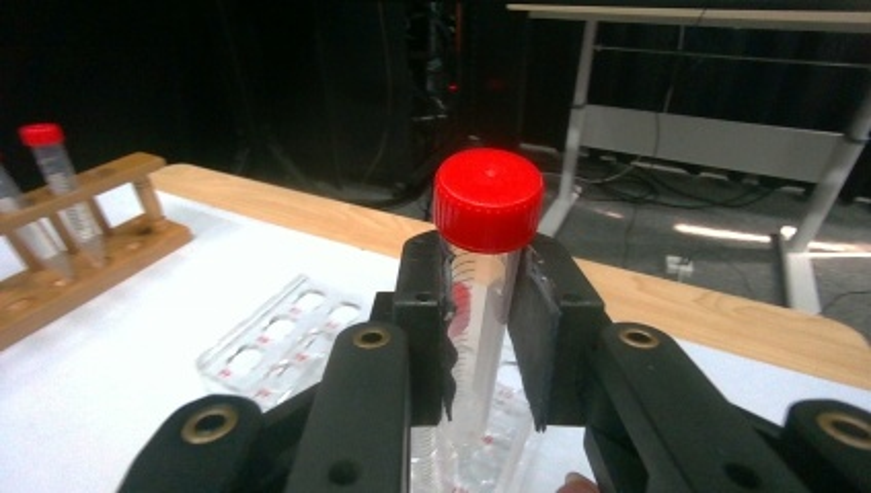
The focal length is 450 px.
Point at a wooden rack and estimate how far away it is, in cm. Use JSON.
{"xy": [40, 294], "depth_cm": 34.6}
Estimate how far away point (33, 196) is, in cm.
33.6
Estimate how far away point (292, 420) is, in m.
0.064
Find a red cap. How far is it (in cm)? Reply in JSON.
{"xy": [487, 179], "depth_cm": 7.3}
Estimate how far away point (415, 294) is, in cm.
7.4
